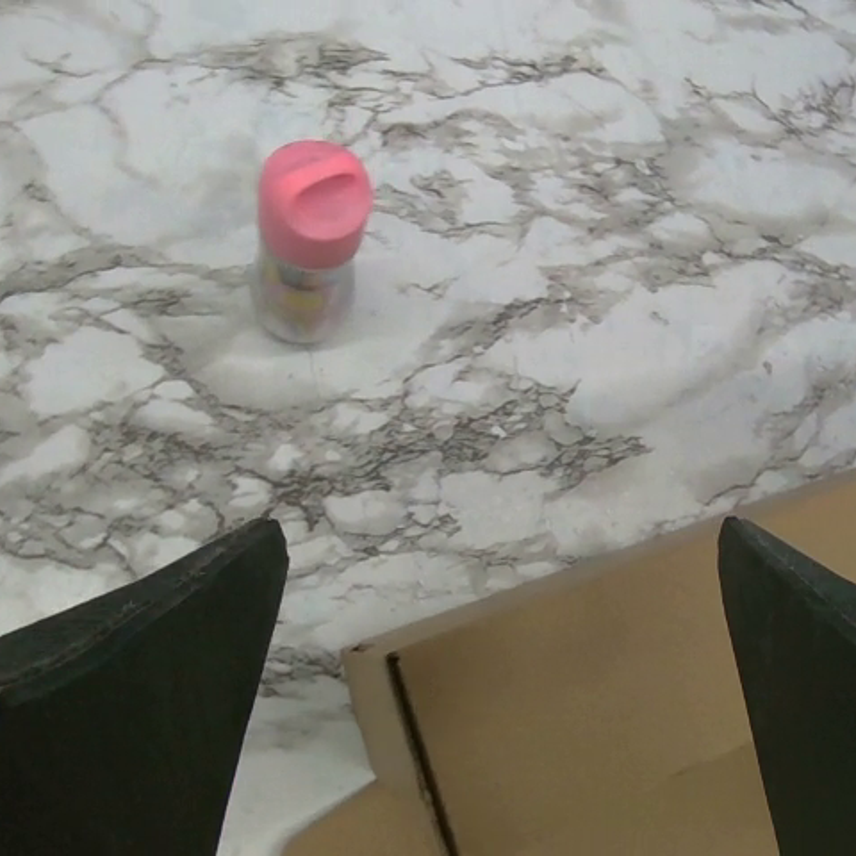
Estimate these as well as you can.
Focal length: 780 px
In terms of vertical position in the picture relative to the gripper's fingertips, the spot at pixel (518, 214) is further up.
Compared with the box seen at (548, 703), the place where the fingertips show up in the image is higher.
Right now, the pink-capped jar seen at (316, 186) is 0.191m from the gripper tips.
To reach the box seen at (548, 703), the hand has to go right.
